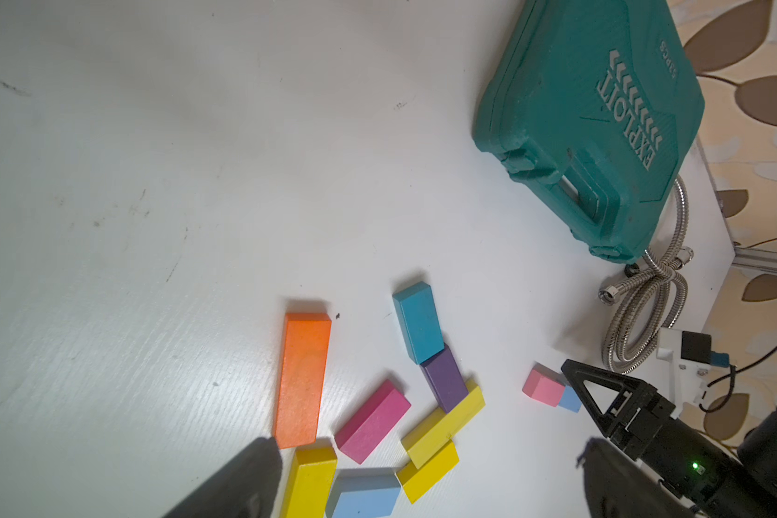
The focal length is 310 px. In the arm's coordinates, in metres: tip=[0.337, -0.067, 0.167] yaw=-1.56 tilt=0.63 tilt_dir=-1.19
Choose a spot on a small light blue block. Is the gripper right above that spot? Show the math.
Small light blue block: at (362, 496)
Going straight down, the gripper lands at: (308, 307)
Offset right in the picture ≈ 0.026 m
Offset up in the picture ≈ -0.161 m
Picture right, in the arm's axes = (cos(yaw), sin(yaw)) = (cos(-1.56), sin(-1.56)) = (0.011, -1.000)
Picture up, in the arm's axes = (-sin(yaw), cos(yaw)) = (1.000, 0.011)
Move = offset right * picture right + offset up * picture up = 0.026 * (0.011, -1.000) + (-0.161) * (1.000, 0.011) = (-0.161, -0.028) m
Goal = tip + move = (0.337, -0.067) + (-0.161, -0.028) = (0.176, -0.095) m
Length of the move = sqrt((-0.161)^2 + (-0.028)^2) = 0.163 m
Lined up (within 0.02 m)? 0.163 >= 0.02, so no
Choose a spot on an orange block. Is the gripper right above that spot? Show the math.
Orange block: at (307, 328)
Going straight down, the gripper lands at: (308, 307)
Offset right in the picture ≈ -0.004 m
Offset up in the picture ≈ -0.009 m
Picture right, in the arm's axes = (cos(yaw), sin(yaw)) = (cos(-1.56), sin(-1.56)) = (0.011, -1.000)
Picture up, in the arm's axes = (-sin(yaw), cos(yaw)) = (1.000, 0.011)
Move = offset right * picture right + offset up * picture up = -0.004 * (0.011, -1.000) + (-0.009) * (1.000, 0.011) = (-0.009, 0.004) m
Goal = tip + move = (0.337, -0.067) + (-0.009, 0.004) = (0.328, -0.063) m
Length of the move = sqrt((-0.009)^2 + 0.004^2) = 0.010 m
Lined up (within 0.02 m)? 0.010 < 0.02, so yes
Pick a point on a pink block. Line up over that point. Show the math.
Pink block: at (359, 436)
Going straight down, the gripper lands at: (308, 307)
Offset right in the picture ≈ 0.027 m
Offset up in the picture ≈ -0.105 m
Picture right, in the arm's axes = (cos(yaw), sin(yaw)) = (cos(-1.56), sin(-1.56)) = (0.011, -1.000)
Picture up, in the arm's axes = (-sin(yaw), cos(yaw)) = (1.000, 0.011)
Move = offset right * picture right + offset up * picture up = 0.027 * (0.011, -1.000) + (-0.105) * (1.000, 0.011) = (-0.105, -0.028) m
Goal = tip + move = (0.337, -0.067) + (-0.105, -0.028) = (0.232, -0.095) m
Length of the move = sqrt((-0.105)^2 + (-0.028)^2) = 0.109 m
Lined up to begin with (within 0.02 m)? 0.109 >= 0.02, so no
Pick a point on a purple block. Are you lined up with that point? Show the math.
Purple block: at (440, 368)
Going straight down, the gripper lands at: (308, 307)
Offset right in the picture ≈ 0.104 m
Offset up in the picture ≈ -0.072 m
Picture right, in the arm's axes = (cos(yaw), sin(yaw)) = (cos(-1.56), sin(-1.56)) = (0.011, -1.000)
Picture up, in the arm's axes = (-sin(yaw), cos(yaw)) = (1.000, 0.011)
Move = offset right * picture right + offset up * picture up = 0.104 * (0.011, -1.000) + (-0.072) * (1.000, 0.011) = (-0.071, -0.105) m
Goal = tip + move = (0.337, -0.067) + (-0.071, -0.105) = (0.266, -0.172) m
Length of the move = sqrt((-0.071)^2 + (-0.105)^2) = 0.127 m
Lined up (within 0.02 m)? 0.127 >= 0.02, so no
